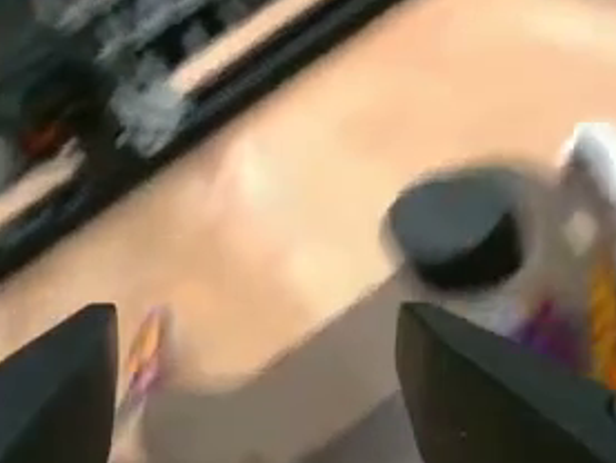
Looking through the camera, the dark-capped bottle at (456,225) is about 25.0 cm away.
Comparing the surface at (585,205) and the surface at (276,243), the more distant object is the surface at (276,243).
In this photo, of the surface at (145,459) and the surface at (343,170), the more distant one is the surface at (343,170).
In the real scene, the dark-capped bottle at (456,225) and the surface at (568,268) are separated by 4.2 cm, point to point.
The surface at (541,3) appears at a camera distance of 55.8 cm.
Between the surface at (190,357) and the surface at (568,268), the greater distance from the camera belongs to the surface at (190,357).
